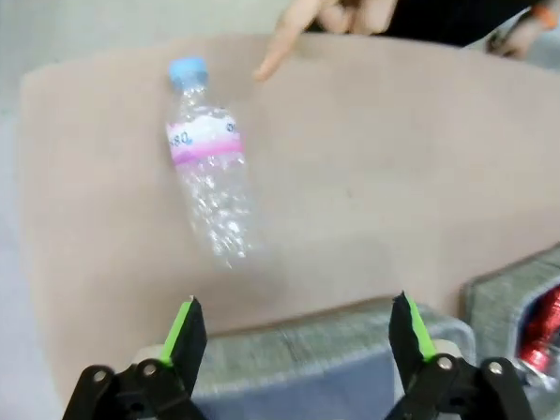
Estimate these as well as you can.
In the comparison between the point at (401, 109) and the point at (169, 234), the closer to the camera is the point at (169, 234).
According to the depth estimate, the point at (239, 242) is 0.294 m from the camera.
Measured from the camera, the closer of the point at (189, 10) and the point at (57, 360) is the point at (57, 360).
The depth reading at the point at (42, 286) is 0.257 m.
